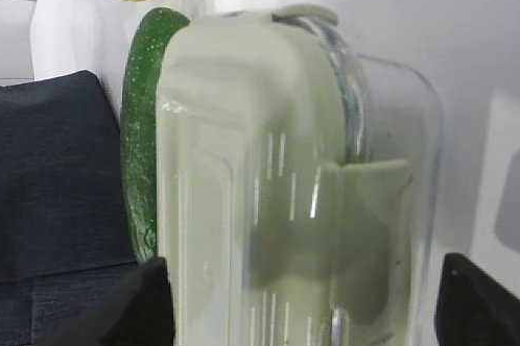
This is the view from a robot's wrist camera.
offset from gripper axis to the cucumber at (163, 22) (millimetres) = 70 left and 38 up
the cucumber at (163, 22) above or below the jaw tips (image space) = above
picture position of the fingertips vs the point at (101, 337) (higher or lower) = higher
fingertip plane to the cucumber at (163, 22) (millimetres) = 187
